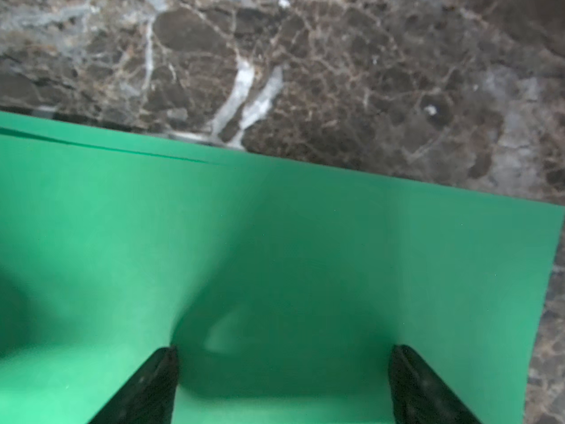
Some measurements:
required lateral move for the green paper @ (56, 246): left
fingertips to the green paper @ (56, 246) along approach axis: 1.4 centimetres
